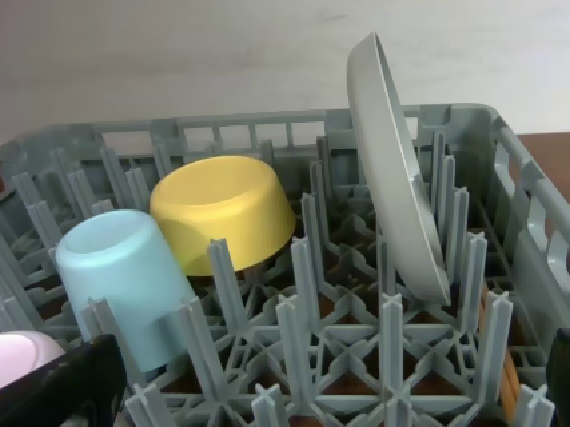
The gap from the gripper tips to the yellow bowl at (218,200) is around 23.3 centimetres.
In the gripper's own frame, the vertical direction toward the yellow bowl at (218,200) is down.
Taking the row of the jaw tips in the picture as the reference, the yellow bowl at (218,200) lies above it.
